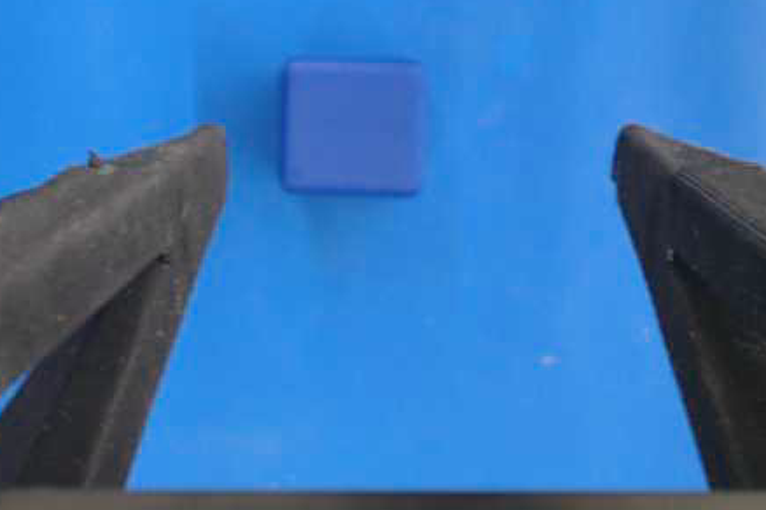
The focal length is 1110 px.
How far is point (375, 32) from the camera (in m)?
0.34
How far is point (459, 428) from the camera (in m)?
0.34
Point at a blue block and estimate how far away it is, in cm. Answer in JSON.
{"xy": [352, 126], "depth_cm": 29.8}
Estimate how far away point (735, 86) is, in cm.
34.6
